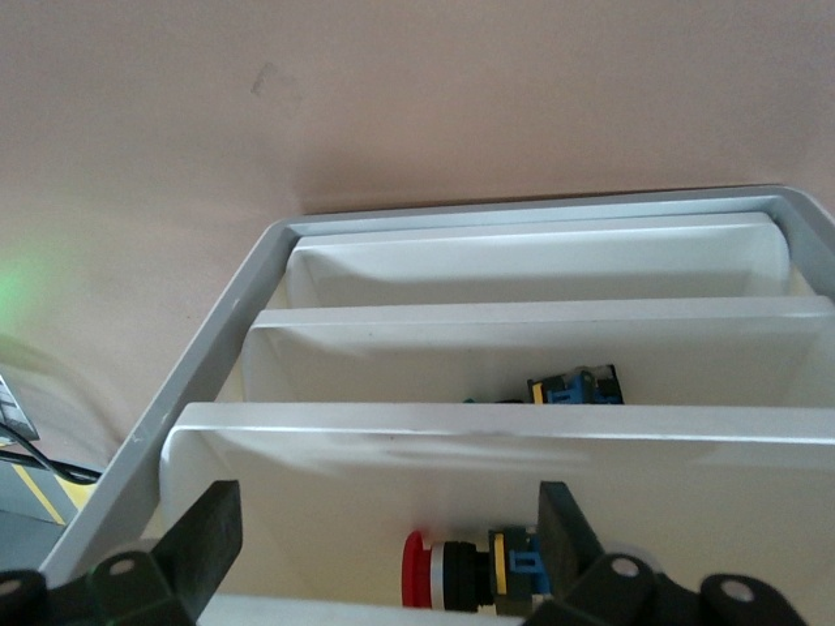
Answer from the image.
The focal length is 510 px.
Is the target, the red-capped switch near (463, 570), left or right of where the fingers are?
right
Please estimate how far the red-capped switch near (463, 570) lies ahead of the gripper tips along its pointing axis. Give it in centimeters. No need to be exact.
4 centimeters
